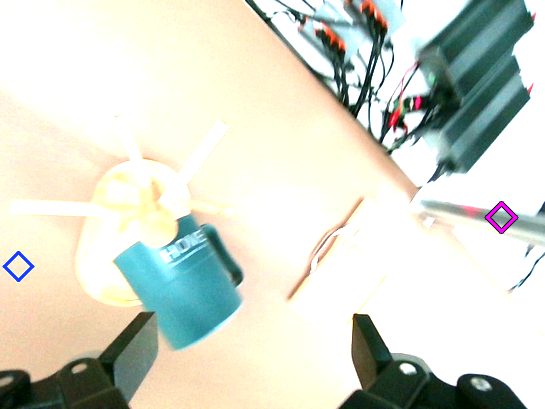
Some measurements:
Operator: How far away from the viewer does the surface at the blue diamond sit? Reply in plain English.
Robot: In camera coordinates, the surface at the blue diamond has a depth of 44 centimetres.
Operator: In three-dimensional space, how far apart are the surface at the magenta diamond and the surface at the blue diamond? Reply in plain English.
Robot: The distance of the surface at the magenta diamond from the surface at the blue diamond is about 72 centimetres.
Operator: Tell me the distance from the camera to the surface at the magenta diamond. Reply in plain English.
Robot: Relative to the camera, the surface at the magenta diamond sits at a depth of 53 centimetres.
